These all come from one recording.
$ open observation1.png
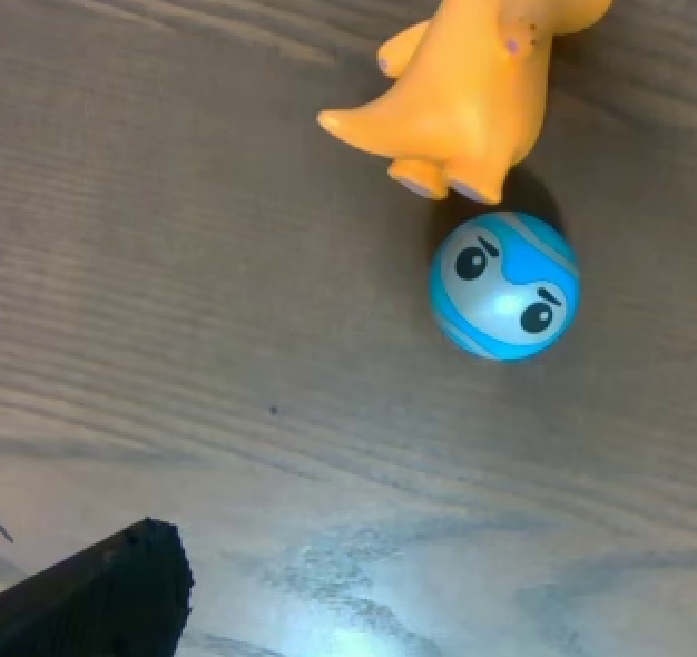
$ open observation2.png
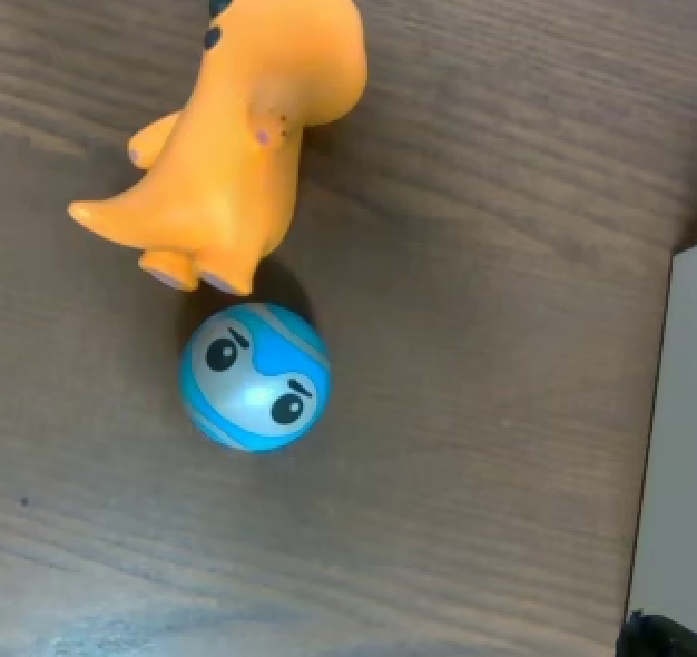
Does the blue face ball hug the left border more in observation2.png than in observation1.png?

yes

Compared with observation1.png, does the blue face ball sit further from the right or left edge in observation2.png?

right

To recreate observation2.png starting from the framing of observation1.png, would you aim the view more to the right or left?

right

